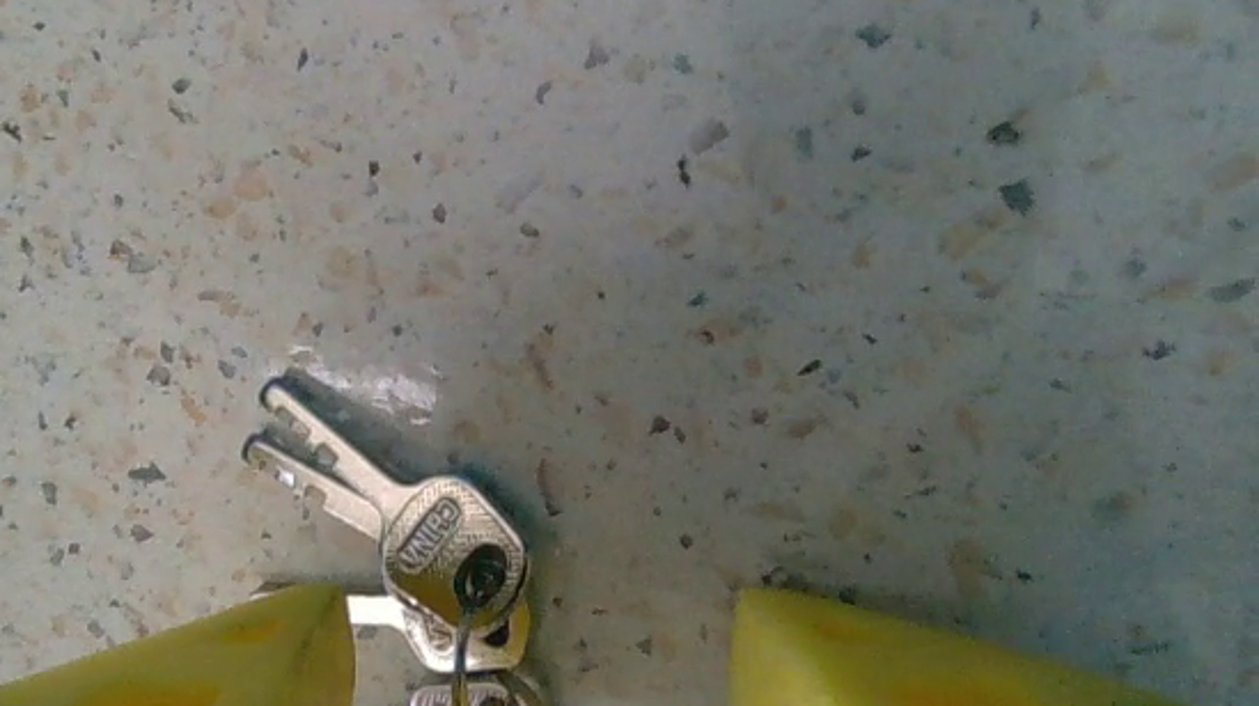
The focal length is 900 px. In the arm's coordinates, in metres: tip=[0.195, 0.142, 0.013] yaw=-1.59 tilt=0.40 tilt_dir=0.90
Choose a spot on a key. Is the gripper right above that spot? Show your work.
Key: at (425, 526)
Going straight down, the gripper lands at: (558, 600)
Offset right in the image ~ -0.015 m
Offset up in the image ~ 0.008 m
Image right, in the arm's axes = (cos(yaw), sin(yaw)) = (cos(-1.59), sin(-1.59)) = (-0.019, -1.000)
Image up, in the arm's axes = (-sin(yaw), cos(yaw)) = (1.000, -0.019)
Move = offset right * image right + offset up * image up = -0.015 * (-0.019, -1.000) + 0.008 * (1.000, -0.019) = (0.008, 0.015) m
Target = tip + move = (0.195, 0.142) + (0.008, 0.015) = (0.203, 0.157) m
Distance to move = sqrt(0.008**2 + 0.015**2) = 0.017 m
Lined up (within 0.02 m)? 0.017 < 0.02, so yes
